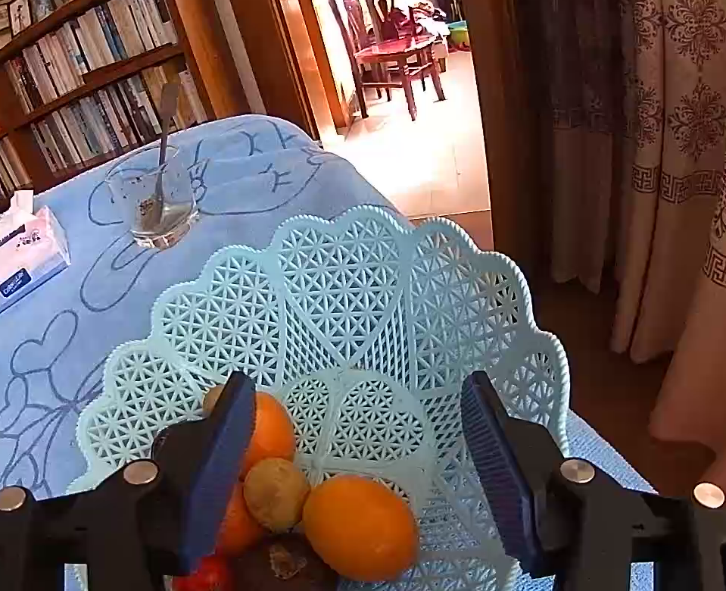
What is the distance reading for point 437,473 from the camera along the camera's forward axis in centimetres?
17.8

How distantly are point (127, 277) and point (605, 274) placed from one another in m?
1.078

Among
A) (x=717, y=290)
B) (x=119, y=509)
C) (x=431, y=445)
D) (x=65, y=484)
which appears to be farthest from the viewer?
(x=717, y=290)

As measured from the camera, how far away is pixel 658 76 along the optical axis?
1.796 ft

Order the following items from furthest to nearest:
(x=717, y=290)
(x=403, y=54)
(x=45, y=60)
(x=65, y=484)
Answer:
(x=403, y=54) → (x=45, y=60) → (x=717, y=290) → (x=65, y=484)

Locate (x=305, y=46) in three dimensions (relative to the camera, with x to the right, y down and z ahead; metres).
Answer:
(-0.189, -0.821, 1.379)

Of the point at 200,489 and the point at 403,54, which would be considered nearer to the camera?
the point at 200,489

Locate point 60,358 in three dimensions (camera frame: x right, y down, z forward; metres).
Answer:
(-0.228, 0.051, 0.298)

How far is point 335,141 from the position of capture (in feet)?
5.588

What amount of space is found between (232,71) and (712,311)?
1.334 metres

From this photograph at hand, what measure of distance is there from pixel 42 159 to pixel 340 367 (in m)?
1.684

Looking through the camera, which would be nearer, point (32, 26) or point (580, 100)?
point (580, 100)

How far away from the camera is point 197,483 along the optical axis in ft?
0.248

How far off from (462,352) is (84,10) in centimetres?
145.6

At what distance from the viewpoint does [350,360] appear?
22.9 cm

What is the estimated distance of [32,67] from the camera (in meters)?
1.116

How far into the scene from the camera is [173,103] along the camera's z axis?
1.221ft

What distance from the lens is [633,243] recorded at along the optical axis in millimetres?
772

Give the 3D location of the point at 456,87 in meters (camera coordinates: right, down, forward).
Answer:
(0.634, -1.376, 2.843)

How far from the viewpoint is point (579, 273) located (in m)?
1.093

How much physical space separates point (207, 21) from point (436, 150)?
1.336m

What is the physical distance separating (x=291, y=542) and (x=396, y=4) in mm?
3177
